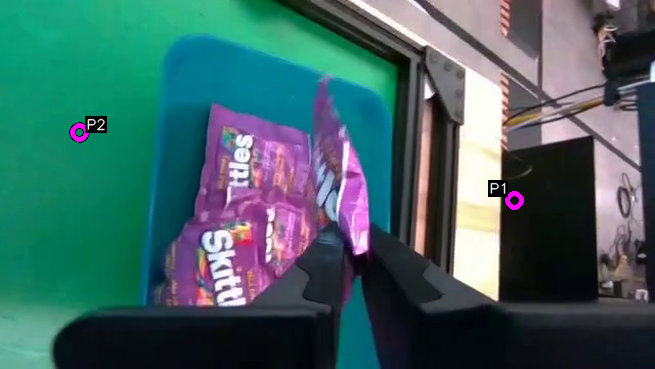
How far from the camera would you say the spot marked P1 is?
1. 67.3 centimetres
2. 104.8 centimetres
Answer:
2
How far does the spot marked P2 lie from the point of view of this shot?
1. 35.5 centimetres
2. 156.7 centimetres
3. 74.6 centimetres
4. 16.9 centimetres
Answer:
4
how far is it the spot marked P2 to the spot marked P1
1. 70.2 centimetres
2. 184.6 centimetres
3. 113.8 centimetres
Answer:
3
